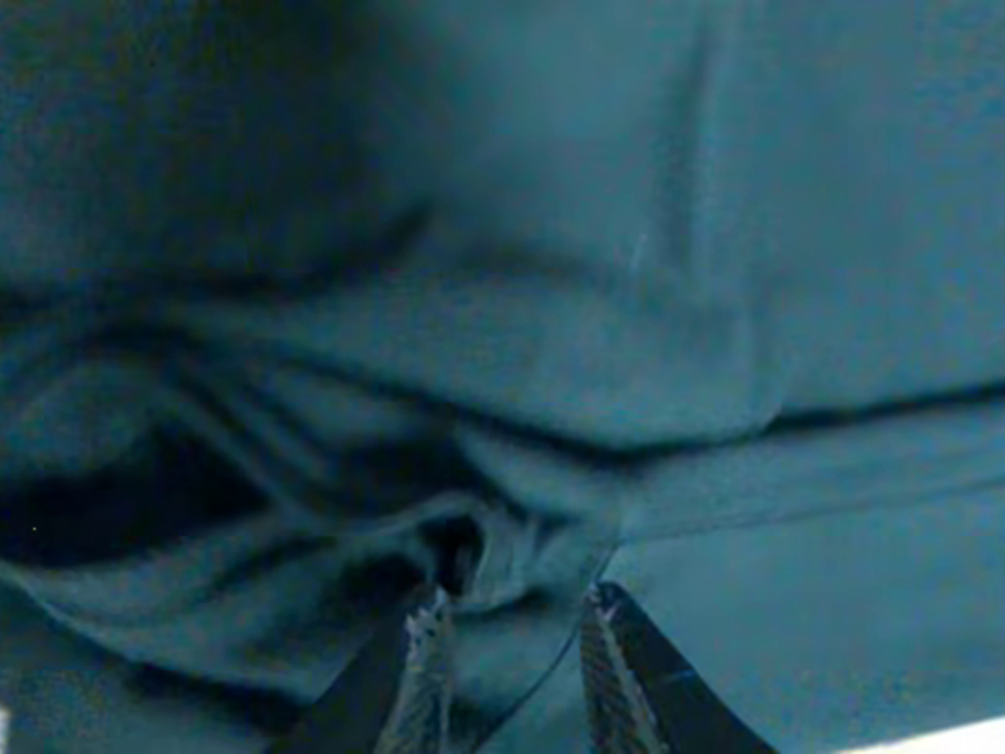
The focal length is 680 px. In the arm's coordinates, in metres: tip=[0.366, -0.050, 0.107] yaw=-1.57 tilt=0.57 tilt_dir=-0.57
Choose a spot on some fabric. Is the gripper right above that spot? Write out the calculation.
Fabric: pixel (501, 300)
Spot straight below the gripper: (391, 498)
Error right in the picture: about 0.035 m
Error up in the picture: about 0.060 m
Picture right, in the arm's axes = (cos(yaw), sin(yaw)) = (cos(-1.57), sin(-1.57)) = (0.001, -1.000)
Picture up, in the arm's axes = (-sin(yaw), cos(yaw)) = (1.000, 0.001)
Move = error right * picture right + error up * picture up = 0.035 * (0.001, -1.000) + 0.060 * (1.000, 0.001) = (0.060, -0.035) m
Target = tip + move = (0.366, -0.050) + (0.060, -0.035) = (0.426, -0.085) m
Length of the move = sqrt(0.060^2 + (-0.035)^2) = 0.069 m
Lined up (within 0.02 m)? 0.069 >= 0.02, so no
